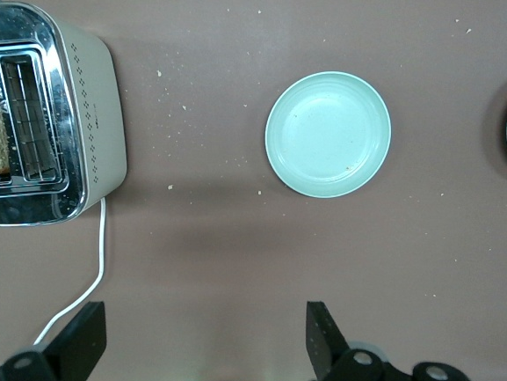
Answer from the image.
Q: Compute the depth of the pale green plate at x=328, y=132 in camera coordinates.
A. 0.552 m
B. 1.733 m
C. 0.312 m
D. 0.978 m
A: A
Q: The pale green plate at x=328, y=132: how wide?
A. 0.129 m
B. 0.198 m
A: B
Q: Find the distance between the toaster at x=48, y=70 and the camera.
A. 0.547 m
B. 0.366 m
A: B
